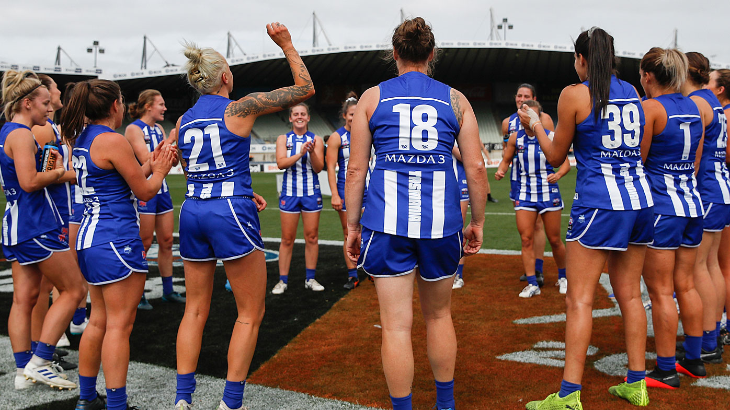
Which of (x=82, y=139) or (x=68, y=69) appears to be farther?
(x=68, y=69)

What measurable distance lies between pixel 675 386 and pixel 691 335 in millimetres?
391

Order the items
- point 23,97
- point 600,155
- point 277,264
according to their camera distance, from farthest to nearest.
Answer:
point 277,264 → point 23,97 → point 600,155

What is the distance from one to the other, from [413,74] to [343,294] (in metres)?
3.69

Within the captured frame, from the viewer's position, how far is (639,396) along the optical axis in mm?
3146

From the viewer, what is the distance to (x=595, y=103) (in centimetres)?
293

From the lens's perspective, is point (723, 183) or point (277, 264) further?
point (277, 264)

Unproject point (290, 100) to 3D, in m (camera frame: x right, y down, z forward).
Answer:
(-0.41, -0.58, 2.99)

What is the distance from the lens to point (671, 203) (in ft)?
11.3

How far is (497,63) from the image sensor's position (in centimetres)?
4159

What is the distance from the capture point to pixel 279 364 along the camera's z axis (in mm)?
3980

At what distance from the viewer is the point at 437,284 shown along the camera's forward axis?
274cm

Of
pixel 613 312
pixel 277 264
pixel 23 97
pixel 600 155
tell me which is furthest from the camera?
pixel 277 264

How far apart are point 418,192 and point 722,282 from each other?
3072 mm

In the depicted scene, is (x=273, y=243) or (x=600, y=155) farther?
(x=273, y=243)

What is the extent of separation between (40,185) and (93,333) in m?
1.16

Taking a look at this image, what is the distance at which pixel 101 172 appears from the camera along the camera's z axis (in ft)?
9.97

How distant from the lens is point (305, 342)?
4441 mm

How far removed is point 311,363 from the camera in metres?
3.97

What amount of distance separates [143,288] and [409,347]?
5.38 feet

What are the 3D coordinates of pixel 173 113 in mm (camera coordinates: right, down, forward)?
(-17165, -8265, 48281)

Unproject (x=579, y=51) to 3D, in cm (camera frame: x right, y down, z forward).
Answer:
(121, -87, 304)

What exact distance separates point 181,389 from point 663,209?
3.16 meters
